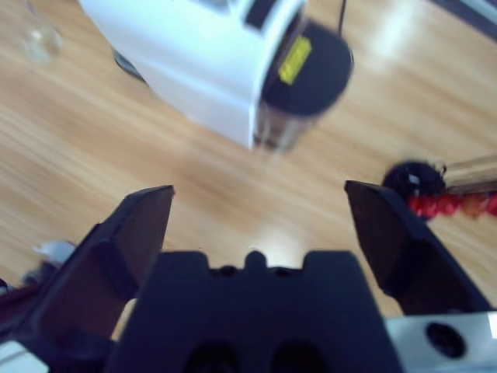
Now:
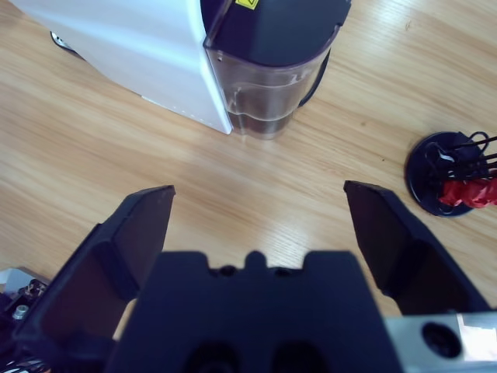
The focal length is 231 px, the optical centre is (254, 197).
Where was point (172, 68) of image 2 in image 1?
[227, 106]
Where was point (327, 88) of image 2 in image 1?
[327, 119]
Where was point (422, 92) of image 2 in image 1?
[399, 128]
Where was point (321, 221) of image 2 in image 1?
[316, 221]
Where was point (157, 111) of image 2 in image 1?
[194, 126]
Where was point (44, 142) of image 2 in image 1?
[100, 142]
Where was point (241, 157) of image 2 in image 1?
[257, 167]
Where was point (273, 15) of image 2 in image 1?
[299, 85]
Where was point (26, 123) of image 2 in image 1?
[85, 125]
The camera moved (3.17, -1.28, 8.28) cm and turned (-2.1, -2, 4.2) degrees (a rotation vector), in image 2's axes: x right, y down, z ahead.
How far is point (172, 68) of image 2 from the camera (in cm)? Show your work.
Match in image 1: (227, 106)
Lens distortion: small
With the camera's turn undone = (227, 106) rotated by (2.1, 2, -4.2) degrees = (228, 98)
Disparity in x = 228 − 172 = 56 px
Pixels from centre = 228 − 254 = -26 px
Depth = (focal length × move right − pixels from centre × move ahead) ÷ disparity = (231 × 3.17 − (-26) × 8.28) ÷ 56 = (732.27 − (-215.28)) ÷ 56 = 947.55 ÷ 56 = 16.9 cm
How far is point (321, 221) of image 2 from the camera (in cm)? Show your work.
Match in image 1: (316, 221)
Lens distortion: small
With the camera's turn undone = (316, 221) rotated by (2.1, 2, -4.2) degrees = (326, 208)
Disparity in y = 208 − 221 = -13 px
Pixels from centre = 208 − 197 = 11 px
Depth = (focal length × move down − pixels from centre × move ahead) ÷ disparity = (231 × (-1.28) − 11 × 8.28) ÷ (-13) = (-295.68 − 91.08) ÷ (-13) = -386.76 ÷ (-13) = 29.8 cm
